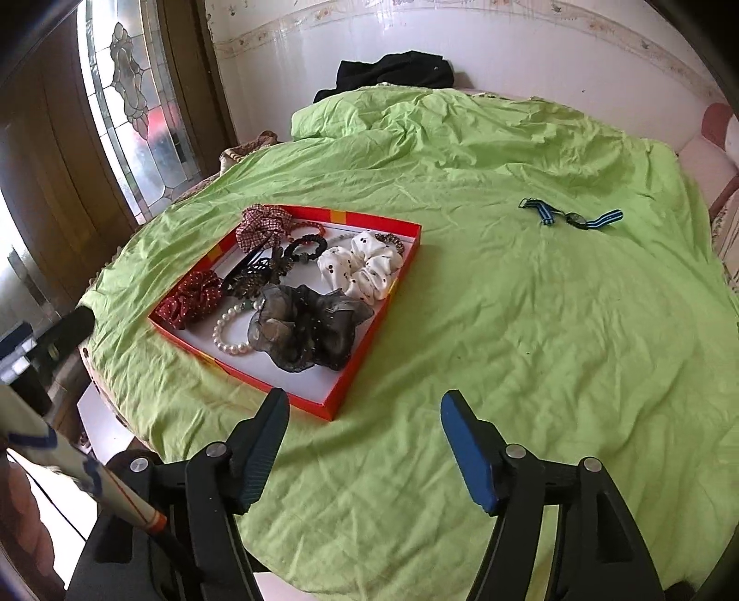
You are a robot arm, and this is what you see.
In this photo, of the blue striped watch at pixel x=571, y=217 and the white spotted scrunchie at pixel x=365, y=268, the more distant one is the blue striped watch.
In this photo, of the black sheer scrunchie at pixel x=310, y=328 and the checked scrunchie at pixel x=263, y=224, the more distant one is the checked scrunchie.
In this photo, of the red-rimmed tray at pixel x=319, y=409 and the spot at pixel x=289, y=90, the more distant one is the spot at pixel x=289, y=90.
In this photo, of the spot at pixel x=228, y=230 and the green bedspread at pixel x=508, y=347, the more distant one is the spot at pixel x=228, y=230.
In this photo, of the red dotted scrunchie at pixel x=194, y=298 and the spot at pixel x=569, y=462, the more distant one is the red dotted scrunchie at pixel x=194, y=298.
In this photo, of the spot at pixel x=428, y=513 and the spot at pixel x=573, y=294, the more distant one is the spot at pixel x=573, y=294.
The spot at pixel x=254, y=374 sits 24.9 centimetres from the camera.
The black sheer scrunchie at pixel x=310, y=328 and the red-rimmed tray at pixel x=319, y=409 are 6.4 centimetres apart.
